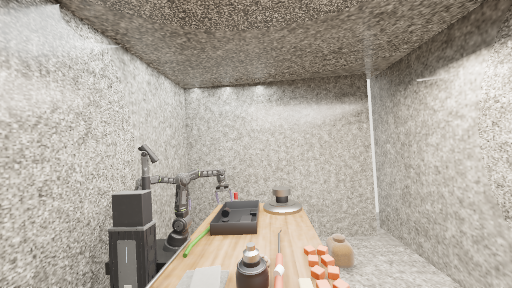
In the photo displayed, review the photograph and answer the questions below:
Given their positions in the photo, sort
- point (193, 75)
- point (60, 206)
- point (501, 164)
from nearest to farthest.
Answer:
point (60, 206)
point (501, 164)
point (193, 75)

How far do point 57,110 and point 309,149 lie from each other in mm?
2635

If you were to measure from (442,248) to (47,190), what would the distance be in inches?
130.53

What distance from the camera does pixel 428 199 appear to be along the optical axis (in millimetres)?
2015

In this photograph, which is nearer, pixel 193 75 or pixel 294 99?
pixel 193 75

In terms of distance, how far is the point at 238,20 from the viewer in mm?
1457

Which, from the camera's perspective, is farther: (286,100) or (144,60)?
(286,100)

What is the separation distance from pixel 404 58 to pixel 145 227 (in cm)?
310.7

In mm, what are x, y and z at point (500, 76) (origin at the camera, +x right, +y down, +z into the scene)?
(1765, -487, 1334)

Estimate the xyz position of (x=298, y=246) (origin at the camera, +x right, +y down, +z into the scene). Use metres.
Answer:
(0.257, 0.620, 1.118)

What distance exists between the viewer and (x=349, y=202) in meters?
2.73

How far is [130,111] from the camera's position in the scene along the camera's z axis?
1.77 meters

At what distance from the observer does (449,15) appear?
154.2 centimetres

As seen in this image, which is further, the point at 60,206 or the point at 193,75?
the point at 193,75

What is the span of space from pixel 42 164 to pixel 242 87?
2.31m

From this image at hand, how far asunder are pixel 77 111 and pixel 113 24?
72.2cm

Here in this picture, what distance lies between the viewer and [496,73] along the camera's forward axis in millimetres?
1357

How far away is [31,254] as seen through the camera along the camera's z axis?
99.6 cm

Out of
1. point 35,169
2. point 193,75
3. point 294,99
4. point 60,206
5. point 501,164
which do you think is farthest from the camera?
point 294,99

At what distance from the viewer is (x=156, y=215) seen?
2.08 m

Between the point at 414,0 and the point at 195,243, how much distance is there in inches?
90.73

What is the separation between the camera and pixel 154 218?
2.04 m

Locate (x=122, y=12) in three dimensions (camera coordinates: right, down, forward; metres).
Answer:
(-0.945, -0.931, 1.308)
